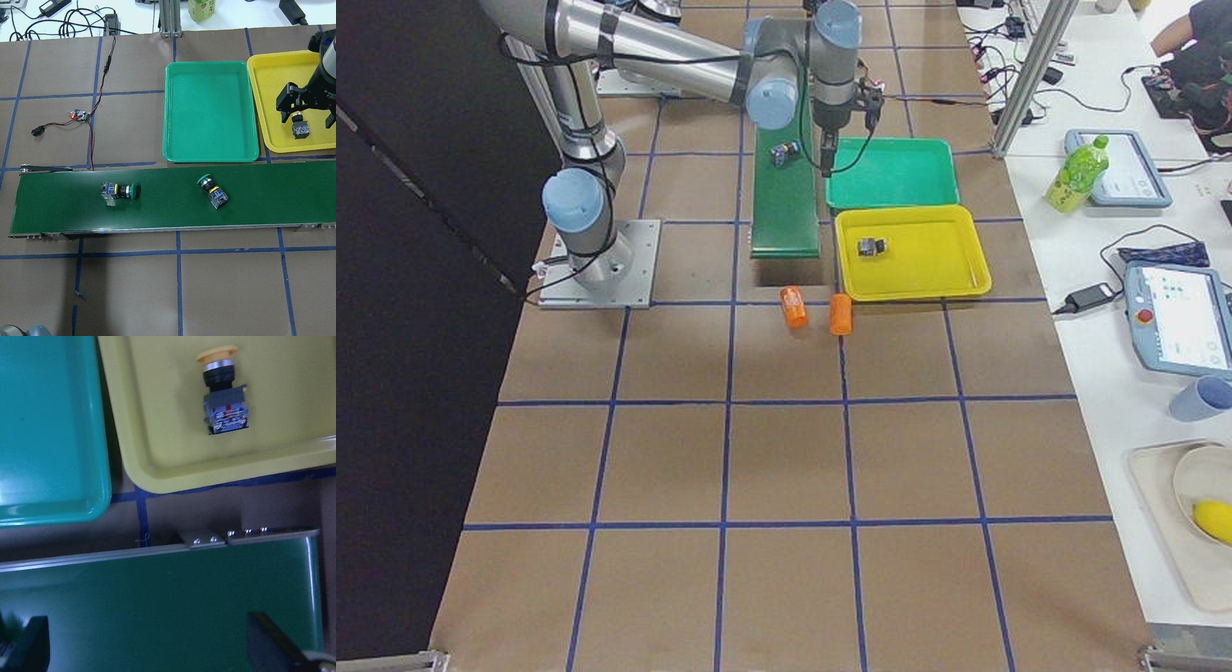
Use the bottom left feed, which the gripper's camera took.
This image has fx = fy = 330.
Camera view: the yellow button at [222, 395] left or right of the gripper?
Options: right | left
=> right
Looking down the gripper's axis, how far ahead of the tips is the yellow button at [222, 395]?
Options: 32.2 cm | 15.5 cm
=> 15.5 cm
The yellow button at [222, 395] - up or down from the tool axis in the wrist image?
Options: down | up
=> up
